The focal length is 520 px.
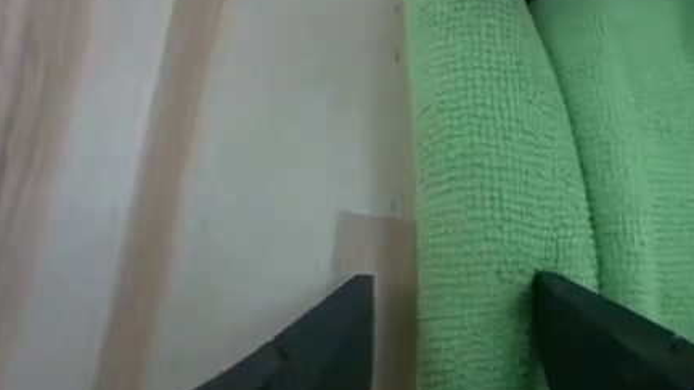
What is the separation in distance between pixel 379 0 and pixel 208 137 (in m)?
0.055

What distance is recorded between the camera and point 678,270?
0.118 metres

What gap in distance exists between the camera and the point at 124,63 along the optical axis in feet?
0.401

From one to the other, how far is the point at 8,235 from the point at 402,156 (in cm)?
8.3

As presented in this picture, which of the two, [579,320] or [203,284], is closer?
[579,320]

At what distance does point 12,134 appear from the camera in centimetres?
11.6

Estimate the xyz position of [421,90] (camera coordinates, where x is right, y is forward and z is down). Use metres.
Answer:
(0.017, 0.119, -0.024)

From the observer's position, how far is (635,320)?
3.00 inches

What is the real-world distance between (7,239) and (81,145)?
2.3 centimetres

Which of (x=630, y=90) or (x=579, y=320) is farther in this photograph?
(x=630, y=90)

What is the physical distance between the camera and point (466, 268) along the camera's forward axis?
10.6 cm

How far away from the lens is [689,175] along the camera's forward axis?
0.124m

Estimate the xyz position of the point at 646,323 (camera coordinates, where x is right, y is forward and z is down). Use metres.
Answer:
(0.046, 0.075, 0.020)

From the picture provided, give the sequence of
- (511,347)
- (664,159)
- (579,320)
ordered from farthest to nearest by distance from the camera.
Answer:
(664,159), (511,347), (579,320)

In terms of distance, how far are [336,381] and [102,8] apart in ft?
0.333

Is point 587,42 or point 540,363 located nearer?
point 540,363

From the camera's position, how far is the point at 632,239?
0.379ft

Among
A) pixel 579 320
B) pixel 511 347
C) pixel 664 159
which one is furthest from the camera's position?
pixel 664 159

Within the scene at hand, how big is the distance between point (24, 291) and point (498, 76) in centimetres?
10.7

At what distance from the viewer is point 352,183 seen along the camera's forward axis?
0.120m

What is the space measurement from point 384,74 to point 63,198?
0.246ft

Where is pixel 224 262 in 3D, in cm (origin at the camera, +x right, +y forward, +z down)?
(-2.5, 11.4, 1.4)

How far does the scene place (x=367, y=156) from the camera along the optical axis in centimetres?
12.2
